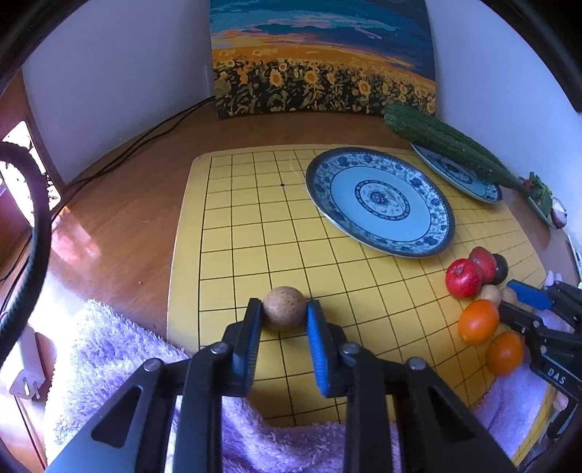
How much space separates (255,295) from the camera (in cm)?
13.6

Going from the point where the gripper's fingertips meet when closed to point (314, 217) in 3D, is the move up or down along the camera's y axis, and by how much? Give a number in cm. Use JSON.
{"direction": "up", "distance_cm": 6.0}

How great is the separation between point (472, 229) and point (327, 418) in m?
0.236

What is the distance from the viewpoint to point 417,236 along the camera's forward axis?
0.163m

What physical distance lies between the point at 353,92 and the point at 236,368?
17.62 inches

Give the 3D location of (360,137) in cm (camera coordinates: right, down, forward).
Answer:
(11.5, -16.2, 28.4)

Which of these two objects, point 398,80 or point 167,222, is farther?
point 398,80

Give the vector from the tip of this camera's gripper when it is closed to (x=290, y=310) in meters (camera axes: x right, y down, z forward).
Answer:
(0.005, -0.004, -0.022)

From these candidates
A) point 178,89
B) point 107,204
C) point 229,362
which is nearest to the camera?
point 229,362

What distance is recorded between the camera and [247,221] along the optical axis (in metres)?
0.173

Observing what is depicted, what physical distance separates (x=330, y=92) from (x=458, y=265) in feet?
1.165

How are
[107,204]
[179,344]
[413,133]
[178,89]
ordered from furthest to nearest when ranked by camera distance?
[178,89]
[413,133]
[107,204]
[179,344]

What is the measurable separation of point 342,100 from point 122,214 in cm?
39.2

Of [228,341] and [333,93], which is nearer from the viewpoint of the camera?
[228,341]

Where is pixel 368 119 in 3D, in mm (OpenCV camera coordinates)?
(161, -241, 343)

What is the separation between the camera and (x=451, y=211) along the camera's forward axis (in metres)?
0.169

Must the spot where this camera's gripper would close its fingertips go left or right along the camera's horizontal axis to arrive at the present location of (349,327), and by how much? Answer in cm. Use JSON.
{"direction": "right", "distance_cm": 4.1}

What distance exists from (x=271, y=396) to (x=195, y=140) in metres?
0.309

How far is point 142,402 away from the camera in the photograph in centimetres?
4.5

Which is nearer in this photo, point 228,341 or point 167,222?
point 228,341

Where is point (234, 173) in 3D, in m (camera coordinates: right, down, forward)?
(-0.048, -0.076, 0.212)

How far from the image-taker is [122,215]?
18.2 centimetres

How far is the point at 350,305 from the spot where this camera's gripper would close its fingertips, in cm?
4.4

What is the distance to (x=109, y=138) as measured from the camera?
263 millimetres

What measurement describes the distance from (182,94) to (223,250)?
0.360 m

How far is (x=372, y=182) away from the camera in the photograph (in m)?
0.204

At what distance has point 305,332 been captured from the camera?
0.122 metres
